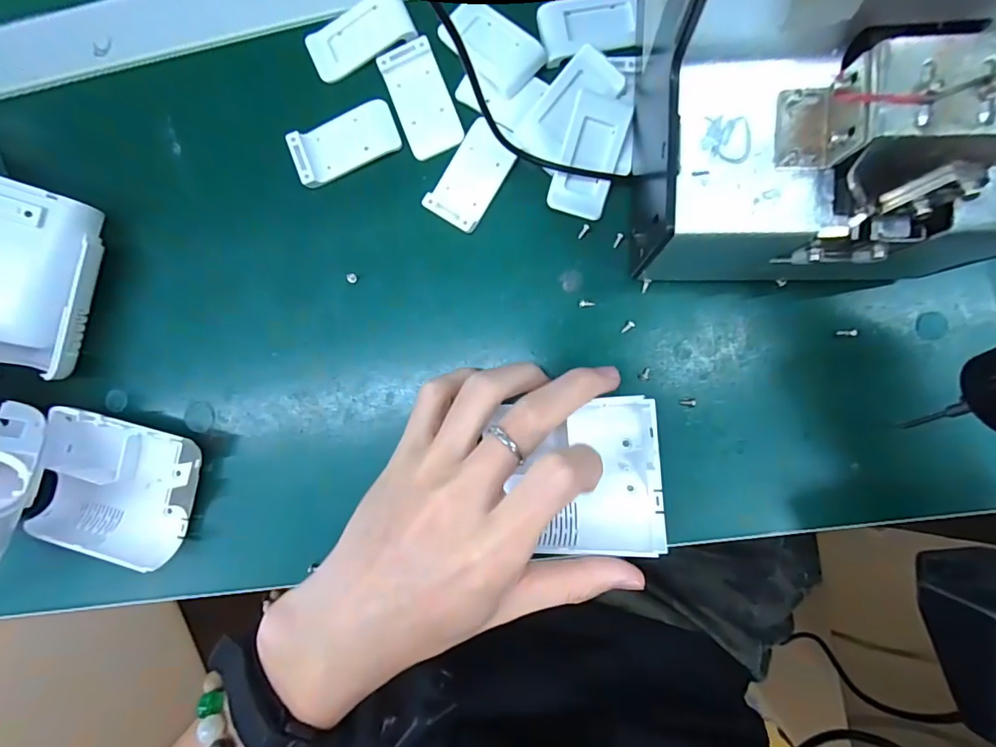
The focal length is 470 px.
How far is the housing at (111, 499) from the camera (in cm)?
25.1
